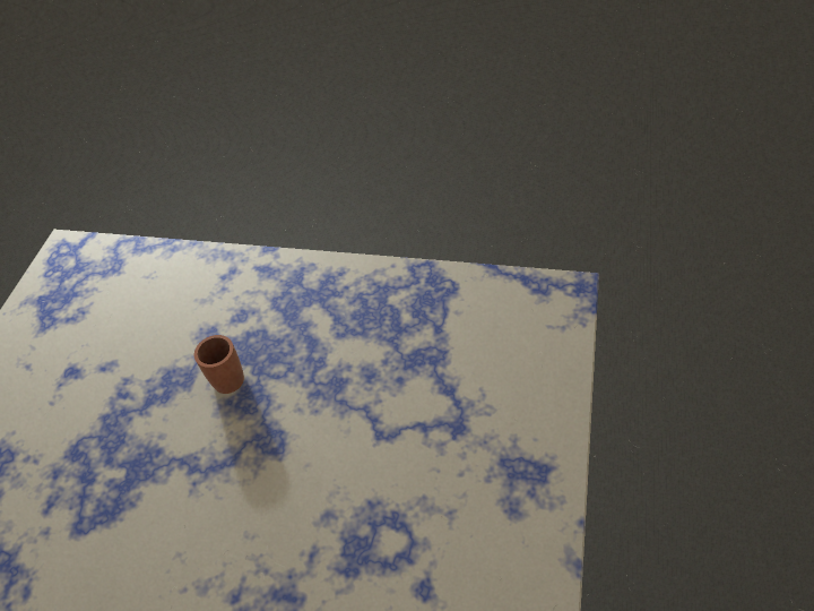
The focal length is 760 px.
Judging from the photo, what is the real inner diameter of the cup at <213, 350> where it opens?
4 cm
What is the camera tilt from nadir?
39°
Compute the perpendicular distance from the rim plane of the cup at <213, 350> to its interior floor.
6 cm
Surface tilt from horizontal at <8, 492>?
0°
